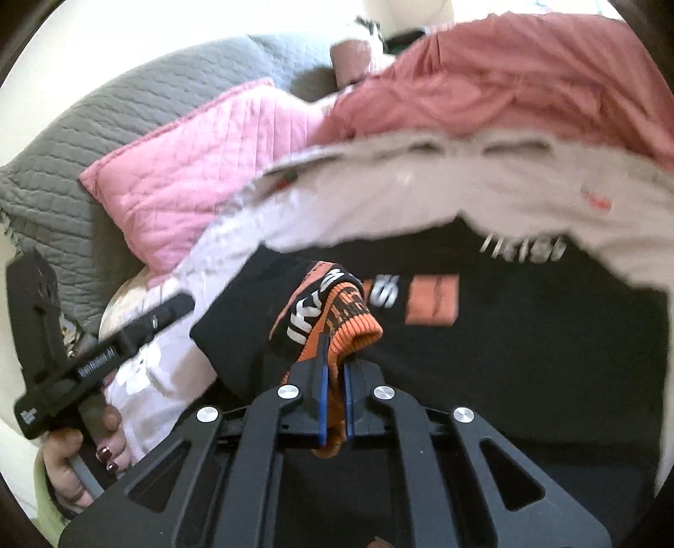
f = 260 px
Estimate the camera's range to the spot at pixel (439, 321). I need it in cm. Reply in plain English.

The spot at pixel (439, 321) has a depth from the camera of 19.3 centimetres.

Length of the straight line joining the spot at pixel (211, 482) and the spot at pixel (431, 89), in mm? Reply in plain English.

The vector from the spot at pixel (211, 482) to the spot at pixel (431, 89) has a length of 620 millimetres.

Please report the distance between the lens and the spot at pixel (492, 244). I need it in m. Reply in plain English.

The spot at pixel (492, 244) is at a depth of 0.226 metres.

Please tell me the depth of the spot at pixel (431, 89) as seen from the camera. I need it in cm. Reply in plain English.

From the viewpoint of this photo, the spot at pixel (431, 89) is 40.7 centimetres away.

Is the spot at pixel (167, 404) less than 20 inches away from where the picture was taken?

yes

